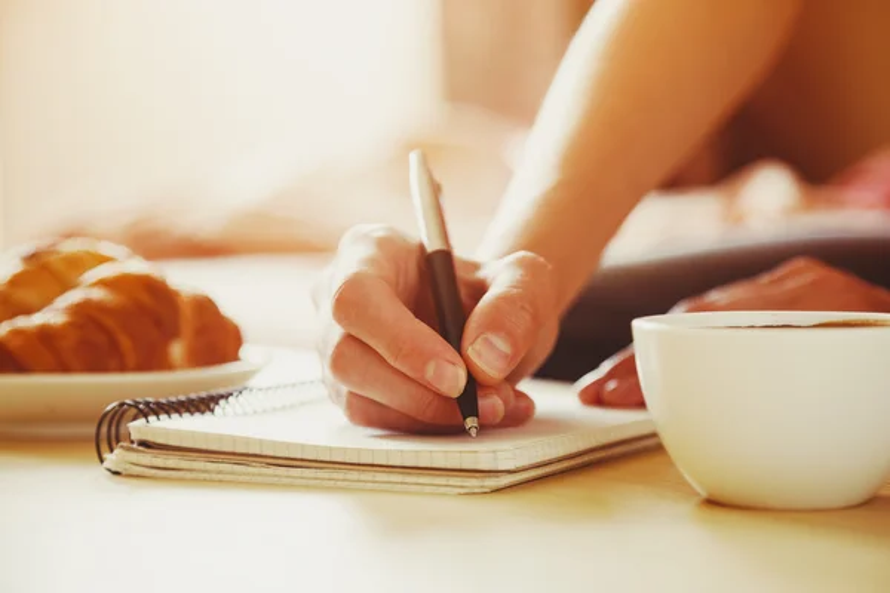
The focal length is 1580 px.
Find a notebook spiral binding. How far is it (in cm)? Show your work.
Position in the image: (193, 408)
Opposite edges: (95, 432), (315, 384)
Span in pixels = √((315 - 95)² + (432 - 384)²) = 225 px
True span ≈ 10.1 cm
Distance = focal length × true span / span in pixels = 1580 × 10.1 / 225 = 70.9 cm
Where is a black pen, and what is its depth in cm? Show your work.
Position in the image: (441, 272)
Opposite edges: (414, 150), (473, 435)
Span in pixels = √((473 - 414)² + (435 - 150)²) = 291 px
True span ≈ 12.4 cm
Distance = focal length × true span / span in pixels = 1580 × 12.4 / 291 = 67.3 cm
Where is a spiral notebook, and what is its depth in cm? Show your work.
Position in the image: (355, 451)
Opposite edges: (97, 438), (657, 442)
Span in pixels = √((657 - 97)² + (442 - 438)²) = 560 px
True span ≈ 22.4 cm
Distance = focal length × true span / span in pixels = 1580 × 22.4 / 560 = 63.2 cm
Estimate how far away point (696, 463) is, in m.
0.564
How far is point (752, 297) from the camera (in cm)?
79.8
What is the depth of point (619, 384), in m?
0.740
